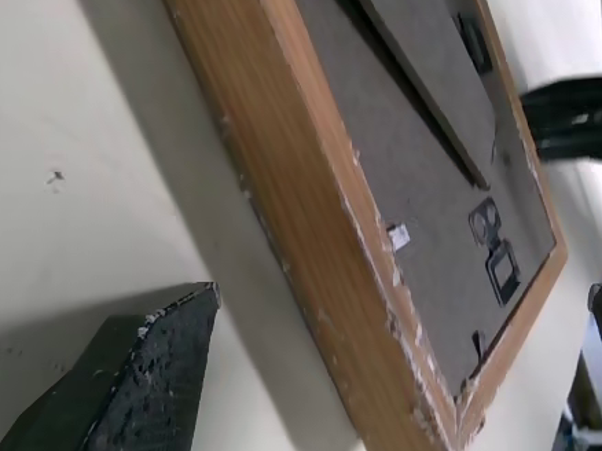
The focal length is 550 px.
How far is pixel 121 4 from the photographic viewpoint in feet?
0.356

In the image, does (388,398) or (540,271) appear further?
(540,271)

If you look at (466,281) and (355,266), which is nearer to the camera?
(355,266)

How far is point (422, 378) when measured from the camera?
0.346 feet

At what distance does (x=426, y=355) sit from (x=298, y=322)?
0.098 feet

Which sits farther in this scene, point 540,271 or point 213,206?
point 540,271

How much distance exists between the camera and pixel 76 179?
0.094m

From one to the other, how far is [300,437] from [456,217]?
0.235 feet

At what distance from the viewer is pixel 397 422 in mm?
113

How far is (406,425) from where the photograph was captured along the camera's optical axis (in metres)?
0.111

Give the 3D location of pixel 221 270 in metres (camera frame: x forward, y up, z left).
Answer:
(0.111, -0.009, 0.016)

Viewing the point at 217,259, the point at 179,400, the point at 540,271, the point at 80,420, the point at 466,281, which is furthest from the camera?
the point at 540,271

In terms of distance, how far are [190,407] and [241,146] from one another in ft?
0.173

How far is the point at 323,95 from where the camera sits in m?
0.102

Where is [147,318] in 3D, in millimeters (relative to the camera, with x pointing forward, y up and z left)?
(78, -13, 21)

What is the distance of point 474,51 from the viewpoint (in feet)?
0.598

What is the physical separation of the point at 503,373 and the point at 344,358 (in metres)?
0.055

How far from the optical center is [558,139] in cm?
23.2

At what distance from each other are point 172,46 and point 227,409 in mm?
73

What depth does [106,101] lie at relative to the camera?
4.01 inches

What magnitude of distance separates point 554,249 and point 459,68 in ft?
0.285

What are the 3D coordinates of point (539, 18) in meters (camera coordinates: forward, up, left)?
(0.329, 0.128, -0.147)

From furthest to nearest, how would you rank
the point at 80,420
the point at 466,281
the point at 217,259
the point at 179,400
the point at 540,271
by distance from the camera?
the point at 540,271 → the point at 466,281 → the point at 217,259 → the point at 179,400 → the point at 80,420
